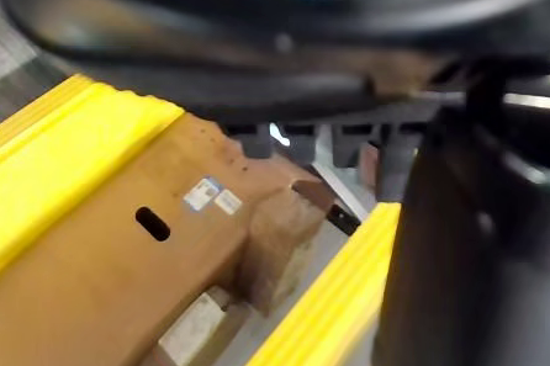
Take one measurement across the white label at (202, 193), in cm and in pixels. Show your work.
Real size ≈ 5.6 cm
Edges: (190, 206), (214, 181)
Size in pixels = sqrt((214 - 190)^2 + (206 - 181)^2) = 35 px
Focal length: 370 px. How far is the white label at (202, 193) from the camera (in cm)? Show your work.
Distance from the camera = focal length * real size / size in pixels = 370 * 5.6 / 35 = 59.2 cm
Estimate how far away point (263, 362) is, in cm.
34.6
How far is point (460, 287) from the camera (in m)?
0.047
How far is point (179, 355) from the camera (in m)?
0.541
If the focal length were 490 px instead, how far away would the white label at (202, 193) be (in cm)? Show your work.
Distance from the camera = focal length * real size / size in pixels = 490 * 5.6 / 35 = 78.4 cm
